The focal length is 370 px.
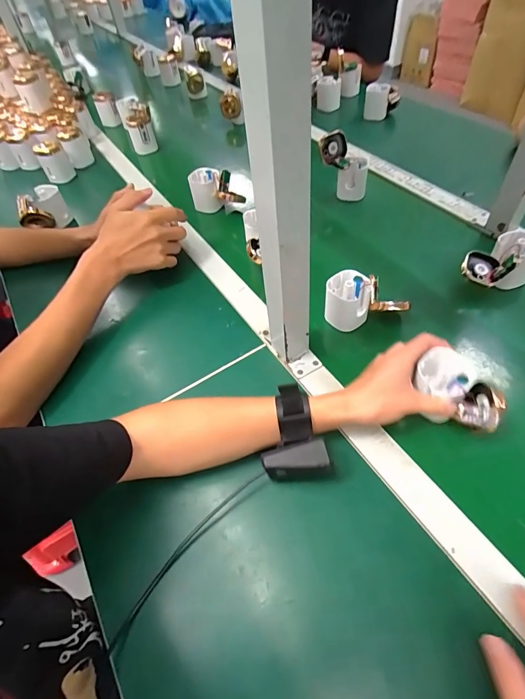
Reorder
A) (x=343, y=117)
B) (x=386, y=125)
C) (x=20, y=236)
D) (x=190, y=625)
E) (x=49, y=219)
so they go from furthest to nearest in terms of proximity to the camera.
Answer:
1. (x=343, y=117)
2. (x=386, y=125)
3. (x=49, y=219)
4. (x=20, y=236)
5. (x=190, y=625)

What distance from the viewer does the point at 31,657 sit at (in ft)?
0.896

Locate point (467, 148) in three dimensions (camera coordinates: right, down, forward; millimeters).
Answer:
(549, -534, 980)

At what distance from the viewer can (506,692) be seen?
0.238 meters

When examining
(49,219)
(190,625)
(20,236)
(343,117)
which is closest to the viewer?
(190,625)

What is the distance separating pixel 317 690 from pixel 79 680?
204 mm

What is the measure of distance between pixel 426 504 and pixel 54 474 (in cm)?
34.4

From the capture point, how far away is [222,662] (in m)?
0.327

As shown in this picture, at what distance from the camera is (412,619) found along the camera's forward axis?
0.315 m

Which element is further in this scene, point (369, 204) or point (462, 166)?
point (462, 166)

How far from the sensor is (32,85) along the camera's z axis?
3.325 feet

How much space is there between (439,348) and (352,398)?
0.123 metres

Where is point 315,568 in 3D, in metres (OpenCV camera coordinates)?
(0.053, 0.217, 0.358)

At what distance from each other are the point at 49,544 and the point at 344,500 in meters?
0.301

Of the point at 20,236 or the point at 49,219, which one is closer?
the point at 20,236

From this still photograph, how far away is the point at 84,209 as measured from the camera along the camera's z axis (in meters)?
1.020

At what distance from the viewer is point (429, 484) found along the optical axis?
0.380m

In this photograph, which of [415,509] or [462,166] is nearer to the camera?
[415,509]

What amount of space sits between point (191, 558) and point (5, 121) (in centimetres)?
125.9

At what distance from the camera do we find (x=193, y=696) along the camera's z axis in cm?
31.4

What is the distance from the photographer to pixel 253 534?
1.241ft

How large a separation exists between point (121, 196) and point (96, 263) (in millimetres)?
114

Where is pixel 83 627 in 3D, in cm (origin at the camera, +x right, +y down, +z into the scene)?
(-15.7, 24.6, 32.4)
